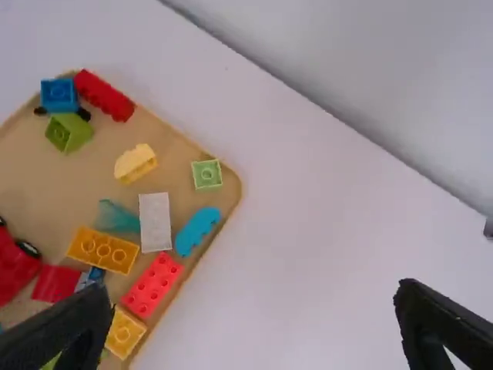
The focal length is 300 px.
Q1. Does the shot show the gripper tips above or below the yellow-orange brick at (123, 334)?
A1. Above

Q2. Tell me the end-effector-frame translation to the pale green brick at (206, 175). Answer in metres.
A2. Left by 0.055 metres, down by 0.069 metres, forward by 0.251 metres

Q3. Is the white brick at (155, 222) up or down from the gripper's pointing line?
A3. Down

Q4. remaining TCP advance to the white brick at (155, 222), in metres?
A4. About 0.210 metres

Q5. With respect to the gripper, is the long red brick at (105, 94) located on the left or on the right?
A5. Left

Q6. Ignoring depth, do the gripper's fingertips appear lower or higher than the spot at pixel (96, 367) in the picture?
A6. Higher

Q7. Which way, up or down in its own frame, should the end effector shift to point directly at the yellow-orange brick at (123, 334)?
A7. Down

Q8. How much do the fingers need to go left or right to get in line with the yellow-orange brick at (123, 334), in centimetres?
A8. Left by 12.6 centimetres

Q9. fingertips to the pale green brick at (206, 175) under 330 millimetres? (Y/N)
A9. Y

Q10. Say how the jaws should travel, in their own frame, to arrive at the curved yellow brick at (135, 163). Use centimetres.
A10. Left by 12.7 centimetres, down by 4.7 centimetres, forward by 23.3 centimetres

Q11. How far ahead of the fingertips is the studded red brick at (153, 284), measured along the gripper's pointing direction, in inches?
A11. About 6.7 inches

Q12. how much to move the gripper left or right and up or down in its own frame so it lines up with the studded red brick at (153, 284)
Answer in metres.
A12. Left by 0.105 metres, down by 0.157 metres

